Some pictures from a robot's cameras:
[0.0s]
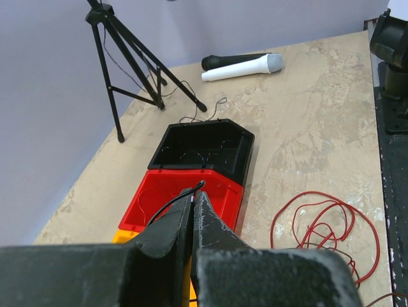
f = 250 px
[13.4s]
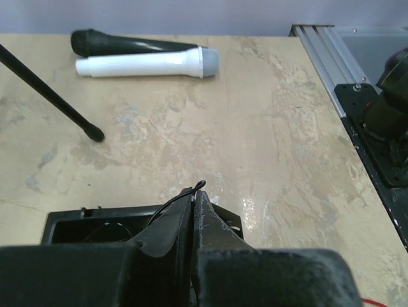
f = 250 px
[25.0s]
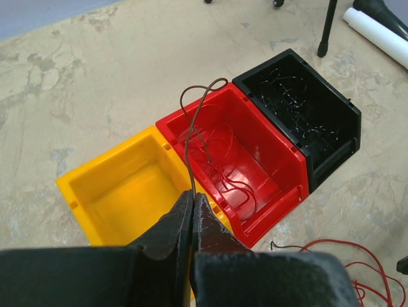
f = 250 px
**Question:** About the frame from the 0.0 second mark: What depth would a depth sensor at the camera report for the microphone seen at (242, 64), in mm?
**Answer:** About 673 mm.

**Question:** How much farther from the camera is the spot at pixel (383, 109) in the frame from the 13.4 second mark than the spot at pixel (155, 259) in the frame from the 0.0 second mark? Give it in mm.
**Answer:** 305 mm.

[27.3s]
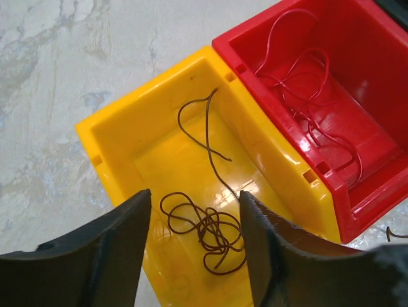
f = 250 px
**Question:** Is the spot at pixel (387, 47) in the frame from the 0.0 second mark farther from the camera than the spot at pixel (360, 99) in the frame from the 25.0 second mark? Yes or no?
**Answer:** No.

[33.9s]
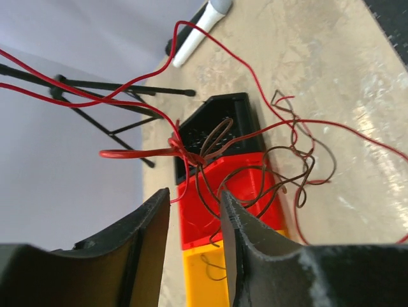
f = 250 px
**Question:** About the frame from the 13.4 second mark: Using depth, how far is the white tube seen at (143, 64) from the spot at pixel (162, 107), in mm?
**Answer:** About 83 mm.

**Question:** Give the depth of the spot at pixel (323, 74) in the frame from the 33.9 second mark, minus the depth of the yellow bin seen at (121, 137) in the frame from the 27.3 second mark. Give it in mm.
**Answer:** 159 mm.

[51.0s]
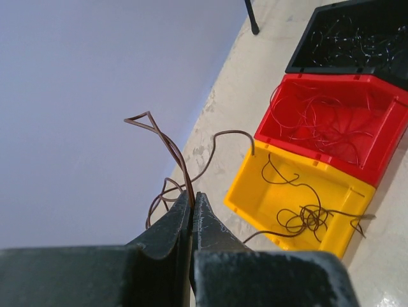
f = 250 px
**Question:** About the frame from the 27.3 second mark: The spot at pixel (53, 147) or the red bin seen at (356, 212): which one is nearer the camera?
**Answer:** The red bin seen at (356, 212).

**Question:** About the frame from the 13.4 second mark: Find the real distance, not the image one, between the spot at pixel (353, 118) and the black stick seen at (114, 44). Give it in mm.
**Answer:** About 413 mm.

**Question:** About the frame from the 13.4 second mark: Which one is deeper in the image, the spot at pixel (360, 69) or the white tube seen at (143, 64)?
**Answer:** The spot at pixel (360, 69).

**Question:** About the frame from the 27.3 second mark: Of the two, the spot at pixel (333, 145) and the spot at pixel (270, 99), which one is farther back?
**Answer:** The spot at pixel (333, 145).

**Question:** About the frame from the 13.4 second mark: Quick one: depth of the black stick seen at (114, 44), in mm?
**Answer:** About 417 mm.

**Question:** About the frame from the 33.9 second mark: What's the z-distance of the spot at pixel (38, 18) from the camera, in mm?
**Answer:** About 708 mm.

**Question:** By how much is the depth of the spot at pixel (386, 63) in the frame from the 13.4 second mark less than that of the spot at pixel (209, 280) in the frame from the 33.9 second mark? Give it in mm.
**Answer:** 115 mm.

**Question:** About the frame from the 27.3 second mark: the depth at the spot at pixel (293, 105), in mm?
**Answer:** About 249 mm.

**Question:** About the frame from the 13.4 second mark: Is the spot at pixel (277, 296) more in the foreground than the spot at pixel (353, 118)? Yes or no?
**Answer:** Yes.

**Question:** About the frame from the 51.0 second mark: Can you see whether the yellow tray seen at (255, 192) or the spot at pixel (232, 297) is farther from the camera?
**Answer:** The yellow tray seen at (255, 192).

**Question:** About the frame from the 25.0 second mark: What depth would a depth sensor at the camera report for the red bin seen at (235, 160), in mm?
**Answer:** About 369 mm.

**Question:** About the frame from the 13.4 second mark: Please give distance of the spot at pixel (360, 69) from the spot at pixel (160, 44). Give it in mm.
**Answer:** About 380 mm.

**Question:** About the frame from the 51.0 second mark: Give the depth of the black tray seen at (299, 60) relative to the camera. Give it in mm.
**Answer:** About 407 mm.

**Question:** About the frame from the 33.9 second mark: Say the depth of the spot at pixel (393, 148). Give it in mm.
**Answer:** About 280 mm.

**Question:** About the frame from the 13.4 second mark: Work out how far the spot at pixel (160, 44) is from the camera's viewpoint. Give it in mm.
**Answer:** About 422 mm.

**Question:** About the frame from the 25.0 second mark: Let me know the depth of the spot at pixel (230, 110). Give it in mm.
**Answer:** About 347 mm.

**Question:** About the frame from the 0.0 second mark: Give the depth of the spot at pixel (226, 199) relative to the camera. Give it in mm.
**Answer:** About 403 mm.

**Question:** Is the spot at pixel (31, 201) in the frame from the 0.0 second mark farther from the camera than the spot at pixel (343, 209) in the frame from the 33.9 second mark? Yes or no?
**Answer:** Yes.

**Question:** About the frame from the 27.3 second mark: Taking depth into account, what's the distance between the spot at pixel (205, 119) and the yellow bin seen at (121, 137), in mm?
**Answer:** About 80 mm.

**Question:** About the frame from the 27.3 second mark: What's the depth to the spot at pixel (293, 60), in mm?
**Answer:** About 255 mm.

